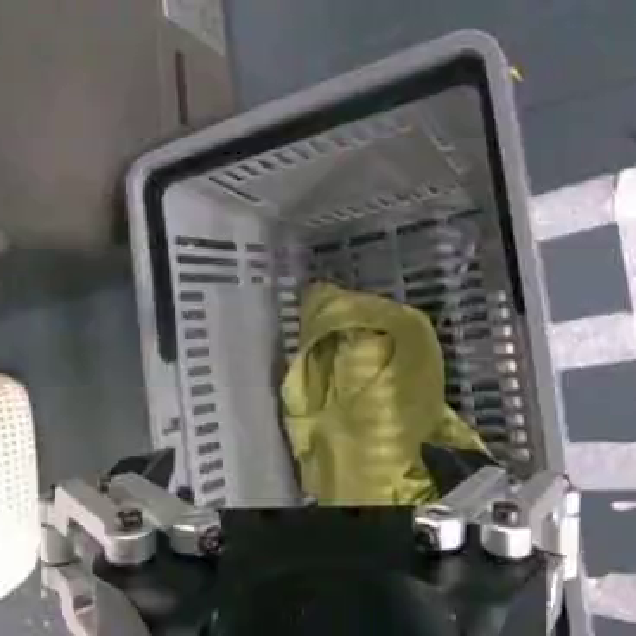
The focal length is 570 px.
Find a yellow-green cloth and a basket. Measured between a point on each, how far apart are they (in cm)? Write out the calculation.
Yellow-green cloth: pixel (363, 391), depth ≈ 50.5 cm
Basket: pixel (235, 192), depth ≈ 49.8 cm
Difference in the image plane ≈ 20.7 cm
Depth difference = 50.5 - 49.8 = 0.7 cm
Straight-line distance = √(difference in the image plane² + depth difference²) = √(20.7² + 0.7²) = 20.7 cm
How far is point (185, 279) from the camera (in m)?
0.48
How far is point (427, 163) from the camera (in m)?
0.47
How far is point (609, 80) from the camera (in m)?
0.50
